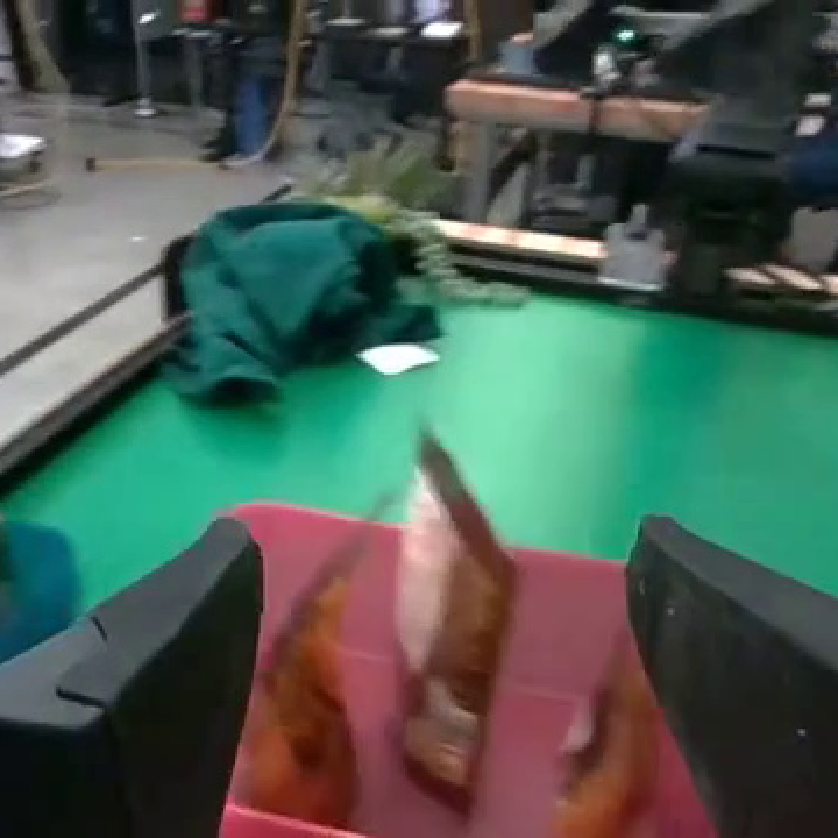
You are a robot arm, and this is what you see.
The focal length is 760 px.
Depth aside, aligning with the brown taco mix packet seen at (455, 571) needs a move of 14 millimetres to the right and 58 millimetres down.
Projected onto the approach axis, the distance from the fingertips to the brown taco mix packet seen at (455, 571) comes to 94 millimetres.
